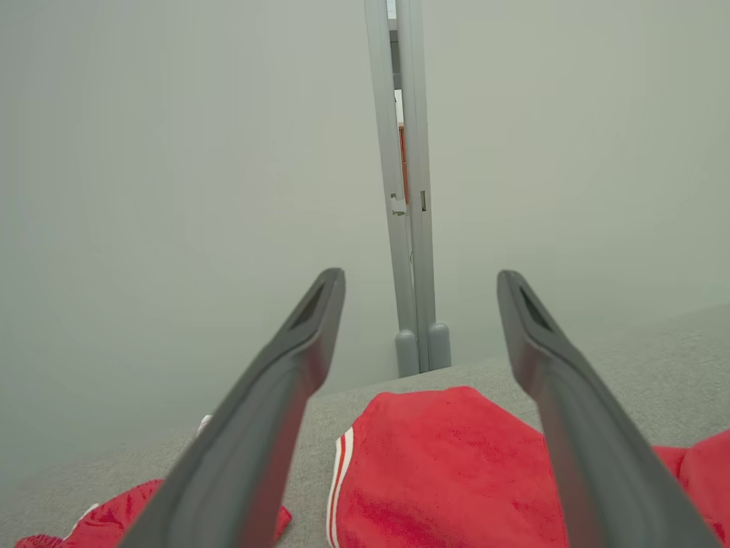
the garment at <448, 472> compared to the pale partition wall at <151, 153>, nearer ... The garment
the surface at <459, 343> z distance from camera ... 723mm
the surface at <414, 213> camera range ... 614mm
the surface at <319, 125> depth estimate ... 546mm
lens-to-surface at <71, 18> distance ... 465mm
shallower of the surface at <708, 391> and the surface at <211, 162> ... The surface at <708, 391>
